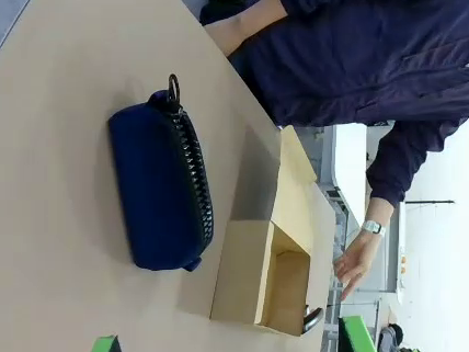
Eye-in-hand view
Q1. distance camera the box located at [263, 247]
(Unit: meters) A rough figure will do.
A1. The camera is 0.67 m from the box located at [263, 247].

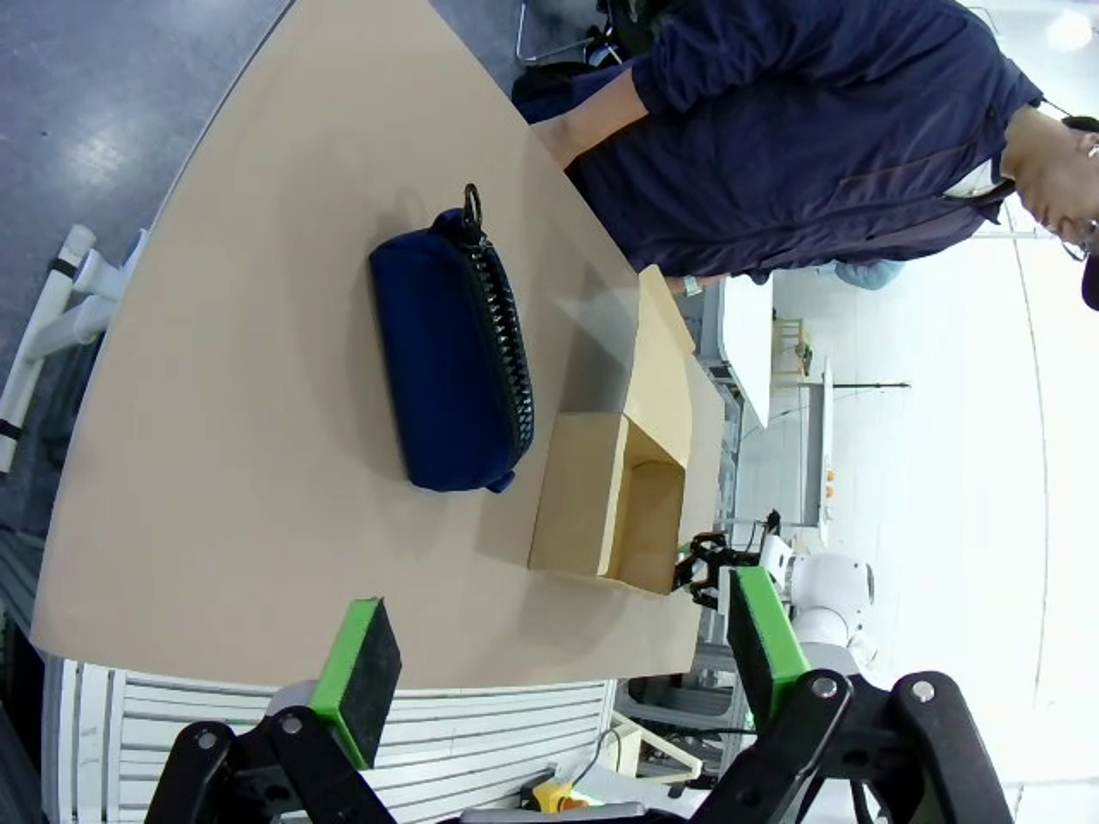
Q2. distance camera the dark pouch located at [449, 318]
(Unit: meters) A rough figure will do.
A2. The camera is 0.45 m from the dark pouch located at [449, 318].

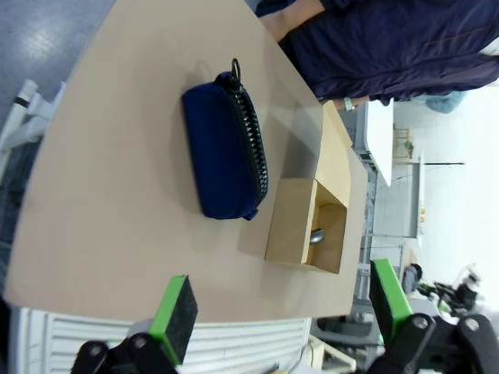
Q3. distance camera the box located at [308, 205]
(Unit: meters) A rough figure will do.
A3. The camera is 0.66 m from the box located at [308, 205].

